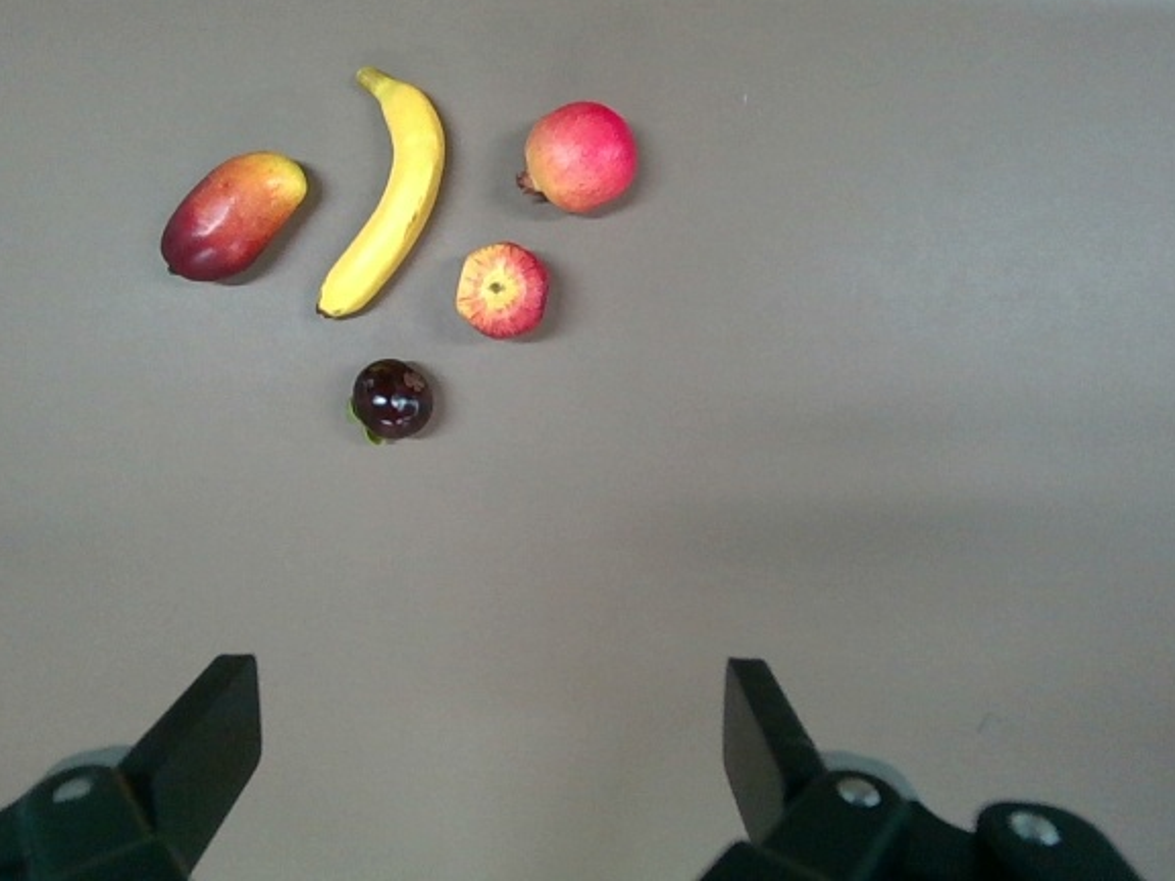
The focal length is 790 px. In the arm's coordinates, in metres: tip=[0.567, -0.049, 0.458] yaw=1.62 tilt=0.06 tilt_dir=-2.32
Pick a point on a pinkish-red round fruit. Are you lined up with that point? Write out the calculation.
Pinkish-red round fruit: pixel (582, 158)
Going straight down, the gripper lands at: (556, 453)
Offset right in the picture ~ 0.024 m
Offset up in the picture ~ 0.211 m
Picture right, in the arm's axes = (cos(yaw), sin(yaw)) = (cos(1.62), sin(1.62)) = (-0.049, 0.999)
Picture up, in the arm's axes = (-sin(yaw), cos(yaw)) = (-0.999, -0.049)
Move = offset right * picture right + offset up * picture up = 0.024 * (-0.049, 0.999) + 0.211 * (-0.999, -0.049) = (-0.212, 0.014) m
New position = tip + move = (0.567, -0.049) + (-0.212, 0.014) = (0.355, -0.035) m
Length of the move = sqrt((-0.212)**2 + 0.014**2) = 0.212 m
Lined up (within 0.02 m)? 0.212 >= 0.02, so no
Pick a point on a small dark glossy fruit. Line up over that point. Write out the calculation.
Small dark glossy fruit: pixel (392, 402)
Going straight down, the gripper lands at: (556, 453)
Offset right in the picture ~ -0.117 m
Offset up in the picture ~ 0.045 m
Picture right, in the arm's axes = (cos(yaw), sin(yaw)) = (cos(1.62), sin(1.62)) = (-0.049, 0.999)
Picture up, in the arm's axes = (-sin(yaw), cos(yaw)) = (-0.999, -0.049)
Move = offset right * picture right + offset up * picture up = -0.117 * (-0.049, 0.999) + 0.045 * (-0.999, -0.049) = (-0.039, -0.119) m
New position = tip + move = (0.567, -0.049) + (-0.039, -0.119) = (0.528, -0.168) m
Length of the move = sqrt((-0.039)**2 + (-0.119)**2) = 0.125 m
Lined up to begin with (within 0.02 m)? 0.125 >= 0.02, so no
